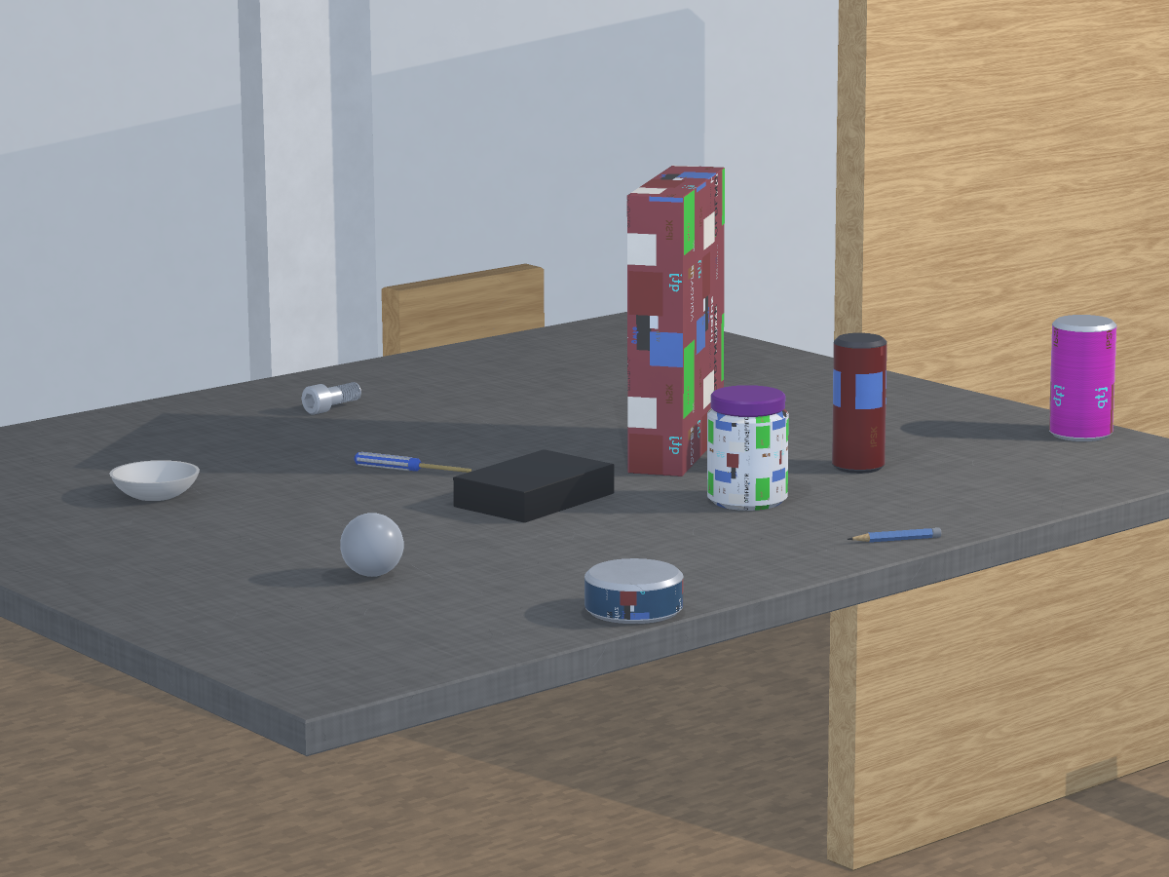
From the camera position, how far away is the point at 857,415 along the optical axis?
10.311 feet

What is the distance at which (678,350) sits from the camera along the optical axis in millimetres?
3122

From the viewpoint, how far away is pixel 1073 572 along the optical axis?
4.716m

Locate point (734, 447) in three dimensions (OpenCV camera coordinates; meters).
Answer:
(0.143, 0.009, 3.013)

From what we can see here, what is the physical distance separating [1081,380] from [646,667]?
224.4cm

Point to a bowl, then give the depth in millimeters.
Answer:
(155, 478), 3124 millimeters

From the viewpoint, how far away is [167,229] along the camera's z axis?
21.371 feet

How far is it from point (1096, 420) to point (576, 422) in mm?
548

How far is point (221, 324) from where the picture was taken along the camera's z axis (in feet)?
21.502

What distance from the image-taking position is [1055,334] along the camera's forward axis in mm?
3269

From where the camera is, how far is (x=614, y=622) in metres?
2.694

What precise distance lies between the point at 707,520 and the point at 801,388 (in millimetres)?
548

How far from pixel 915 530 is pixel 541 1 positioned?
355.2 centimetres

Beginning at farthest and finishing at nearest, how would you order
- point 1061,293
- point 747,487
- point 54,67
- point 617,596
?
1. point 54,67
2. point 1061,293
3. point 747,487
4. point 617,596

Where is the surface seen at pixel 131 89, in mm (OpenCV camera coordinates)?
(-923, -713, 6447)

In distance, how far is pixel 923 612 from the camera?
4517mm

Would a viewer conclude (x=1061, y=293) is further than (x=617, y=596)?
Yes

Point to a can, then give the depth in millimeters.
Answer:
(859, 402), 3139 millimeters

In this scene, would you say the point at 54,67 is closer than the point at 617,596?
No
